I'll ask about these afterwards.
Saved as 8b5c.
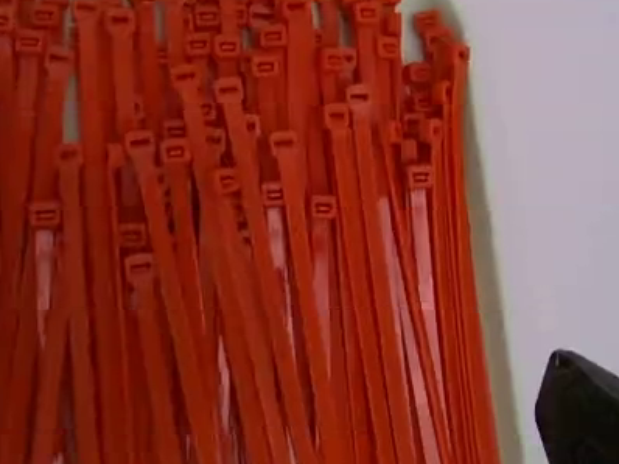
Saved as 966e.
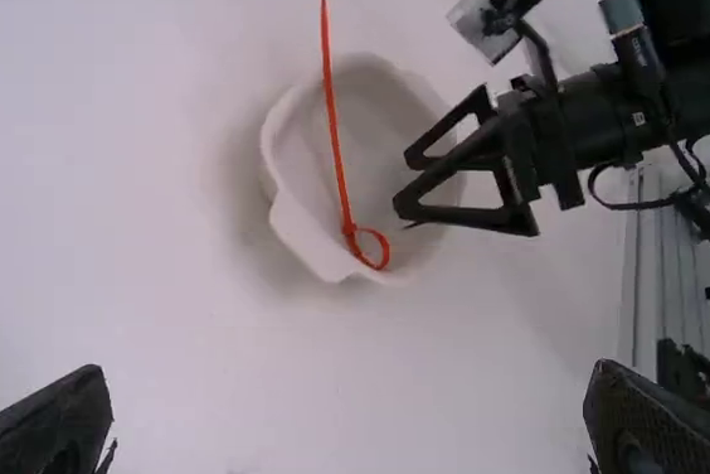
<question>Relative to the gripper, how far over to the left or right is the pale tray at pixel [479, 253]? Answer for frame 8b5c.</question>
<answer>8.4 cm to the right</answer>
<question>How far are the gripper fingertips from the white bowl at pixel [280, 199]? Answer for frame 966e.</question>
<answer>~19.3 cm</answer>
